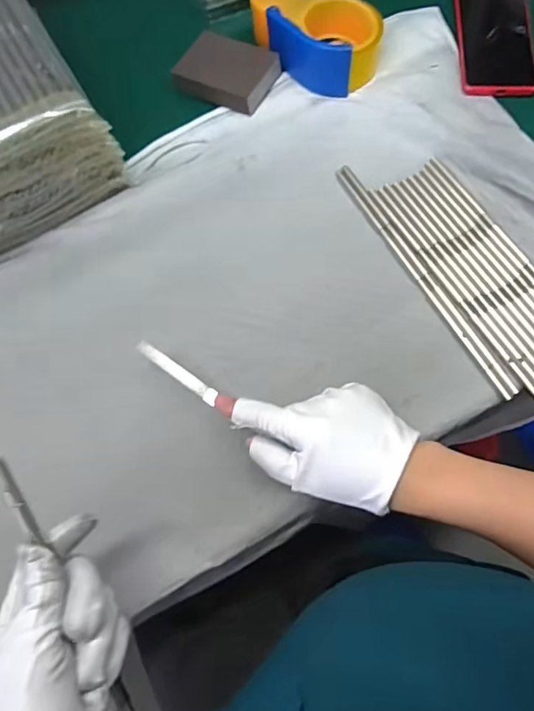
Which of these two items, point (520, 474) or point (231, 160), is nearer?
point (520, 474)

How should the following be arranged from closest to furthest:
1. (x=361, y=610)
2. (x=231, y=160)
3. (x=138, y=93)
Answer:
(x=361, y=610)
(x=231, y=160)
(x=138, y=93)

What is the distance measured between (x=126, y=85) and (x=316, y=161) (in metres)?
0.69

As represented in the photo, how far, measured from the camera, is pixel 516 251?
421mm

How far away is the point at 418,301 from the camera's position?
42.2 centimetres

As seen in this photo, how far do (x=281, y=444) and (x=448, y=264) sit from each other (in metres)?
0.22

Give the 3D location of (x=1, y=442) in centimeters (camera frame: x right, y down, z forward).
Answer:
(-21.4, 6.8, 42.7)

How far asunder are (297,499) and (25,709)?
0.20 metres

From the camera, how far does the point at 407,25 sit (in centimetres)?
50.5

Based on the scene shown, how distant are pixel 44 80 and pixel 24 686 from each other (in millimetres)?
404

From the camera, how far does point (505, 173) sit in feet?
1.44

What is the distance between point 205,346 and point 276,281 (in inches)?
3.43

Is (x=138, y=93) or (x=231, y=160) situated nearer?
(x=231, y=160)

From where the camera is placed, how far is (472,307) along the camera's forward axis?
41.3cm

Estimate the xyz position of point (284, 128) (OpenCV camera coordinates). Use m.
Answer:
(0.017, -0.233, 0.486)

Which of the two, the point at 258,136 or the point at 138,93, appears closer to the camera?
the point at 258,136

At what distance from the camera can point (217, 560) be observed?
0.39 meters

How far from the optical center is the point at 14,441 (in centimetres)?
42.6

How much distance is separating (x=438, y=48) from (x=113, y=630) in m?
0.58

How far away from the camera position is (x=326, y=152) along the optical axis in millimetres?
472

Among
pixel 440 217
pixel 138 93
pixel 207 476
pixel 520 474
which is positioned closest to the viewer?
pixel 520 474

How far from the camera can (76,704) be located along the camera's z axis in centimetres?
30.1

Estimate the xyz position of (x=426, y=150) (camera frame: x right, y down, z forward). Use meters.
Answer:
(0.155, -0.199, 0.457)
